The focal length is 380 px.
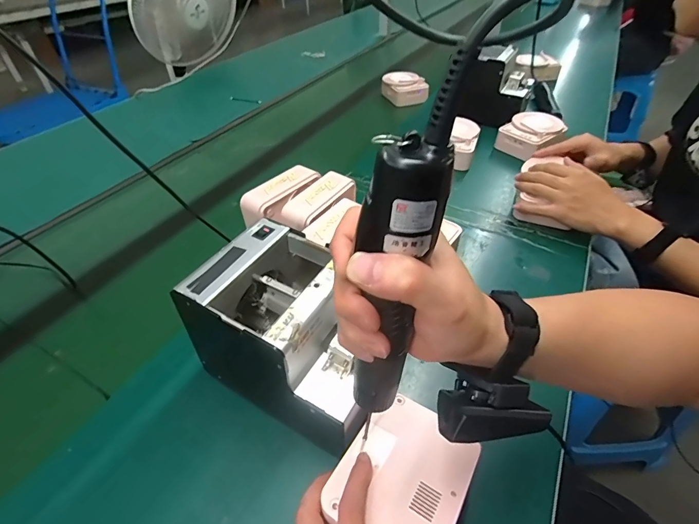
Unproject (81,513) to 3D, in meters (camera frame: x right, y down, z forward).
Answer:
(-0.247, 0.233, 0.350)

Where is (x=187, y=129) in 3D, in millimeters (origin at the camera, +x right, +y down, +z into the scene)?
(-510, -418, 1194)

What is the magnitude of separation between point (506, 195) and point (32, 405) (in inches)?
29.84

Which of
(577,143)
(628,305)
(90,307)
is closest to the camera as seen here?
(628,305)

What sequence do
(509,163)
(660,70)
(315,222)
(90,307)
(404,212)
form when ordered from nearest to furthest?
(404,212)
(315,222)
(90,307)
(509,163)
(660,70)

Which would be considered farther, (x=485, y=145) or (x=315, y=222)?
(x=485, y=145)

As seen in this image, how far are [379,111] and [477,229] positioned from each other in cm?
59.6

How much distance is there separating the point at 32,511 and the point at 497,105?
3.359ft

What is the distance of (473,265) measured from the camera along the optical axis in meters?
0.577

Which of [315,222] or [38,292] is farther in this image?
[38,292]

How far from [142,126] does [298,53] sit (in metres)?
0.617

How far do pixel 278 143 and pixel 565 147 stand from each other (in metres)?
0.655

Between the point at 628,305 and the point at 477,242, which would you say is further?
the point at 477,242

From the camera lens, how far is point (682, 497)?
38.77 inches

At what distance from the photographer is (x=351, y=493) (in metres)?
0.292

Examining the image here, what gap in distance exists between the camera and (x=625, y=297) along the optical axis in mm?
306

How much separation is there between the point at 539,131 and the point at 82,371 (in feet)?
2.848

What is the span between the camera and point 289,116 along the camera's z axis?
3.340 feet

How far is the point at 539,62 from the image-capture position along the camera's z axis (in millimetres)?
1102

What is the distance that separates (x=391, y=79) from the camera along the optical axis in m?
1.048

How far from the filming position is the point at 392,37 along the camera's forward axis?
156.3 centimetres

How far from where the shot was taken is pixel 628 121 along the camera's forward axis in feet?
7.077

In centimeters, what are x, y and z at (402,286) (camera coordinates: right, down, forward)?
(2.5, 1.2, 18.1)
